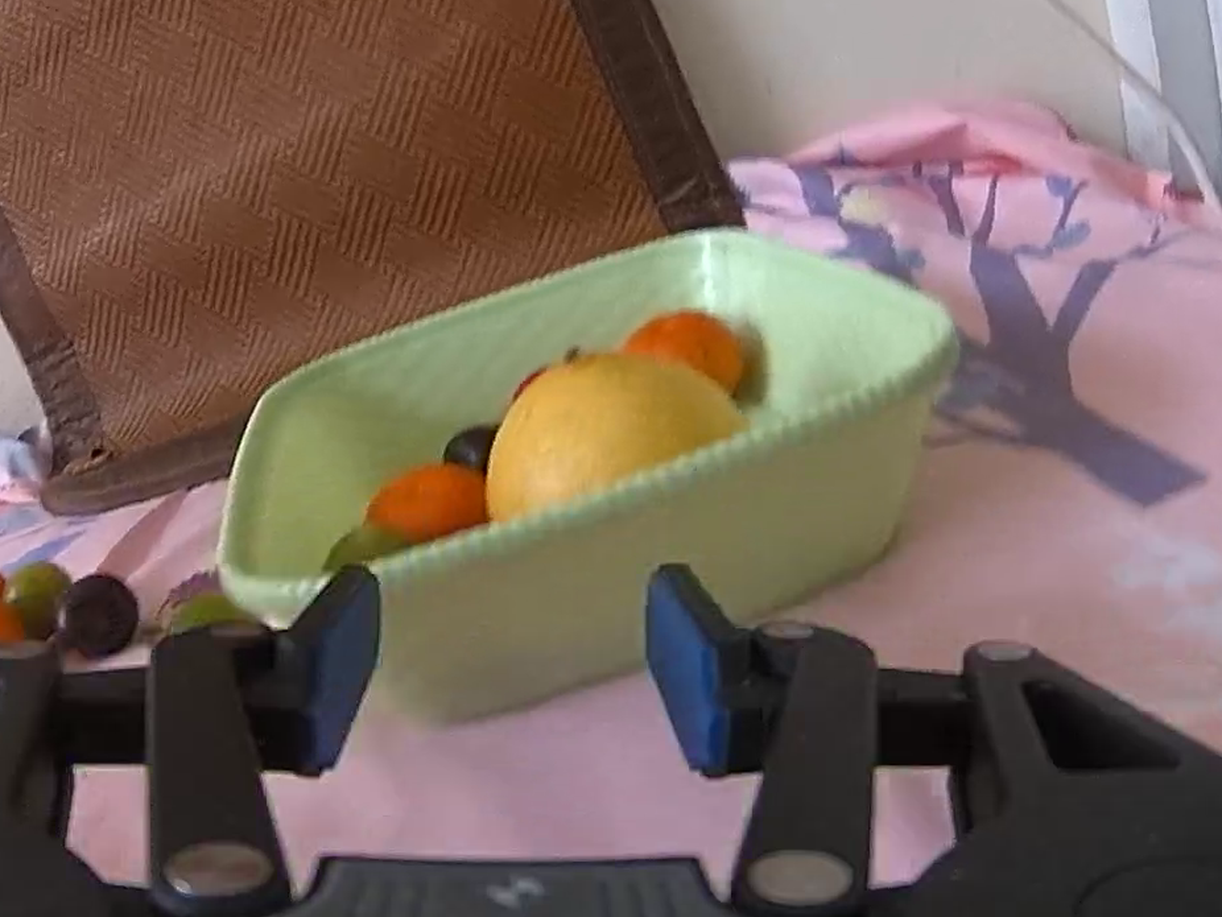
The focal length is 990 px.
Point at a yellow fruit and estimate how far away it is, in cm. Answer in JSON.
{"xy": [593, 421], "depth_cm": 21.3}
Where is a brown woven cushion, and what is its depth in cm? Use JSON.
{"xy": [314, 58], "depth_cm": 46.1}
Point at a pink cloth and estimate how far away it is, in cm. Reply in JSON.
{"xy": [1201, 475], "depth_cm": 19.8}
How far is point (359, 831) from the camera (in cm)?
18.9
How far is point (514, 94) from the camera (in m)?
0.46
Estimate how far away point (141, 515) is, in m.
0.42
